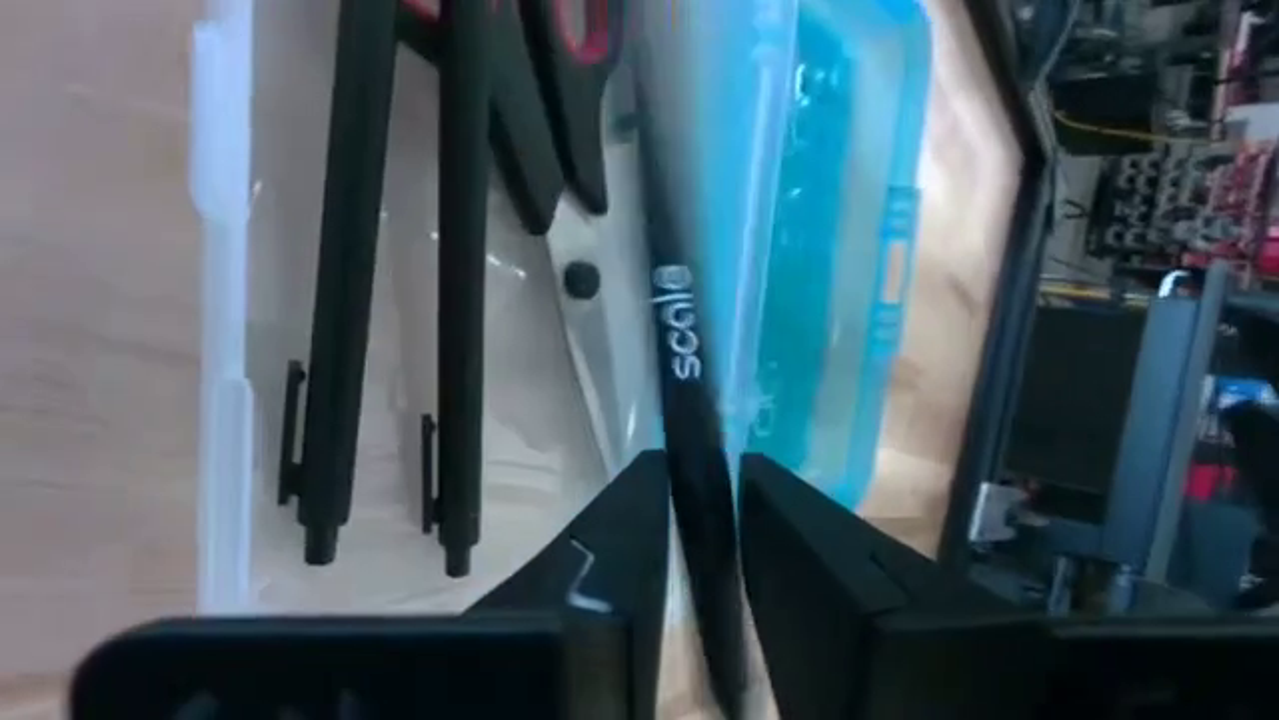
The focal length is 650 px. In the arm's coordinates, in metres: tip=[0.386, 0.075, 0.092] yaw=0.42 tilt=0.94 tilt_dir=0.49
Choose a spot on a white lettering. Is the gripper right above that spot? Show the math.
White lettering: at (684, 339)
Where the gripper would land: (418, 392)
Error right in the picture: about -0.001 m
Error up in the picture: about 0.024 m
Picture right, in the arm's axes = (cos(yaw), sin(yaw)) = (cos(0.42), sin(0.42)) = (0.913, 0.408)
Picture up, in the arm's axes = (-sin(yaw), cos(yaw)) = (-0.408, 0.913)
Move = error right * picture right + error up * picture up = -0.001 * (0.913, 0.408) + 0.024 * (-0.408, 0.913) = (-0.011, 0.022) m
New position = tip + move = (0.386, 0.075) + (-0.011, 0.022) = (0.375, 0.097) m
Distance to move = sqrt((-0.011)^2 + 0.022^2) = 0.025 m
Lined up (within 0.02 m)? 0.025 >= 0.02, so no
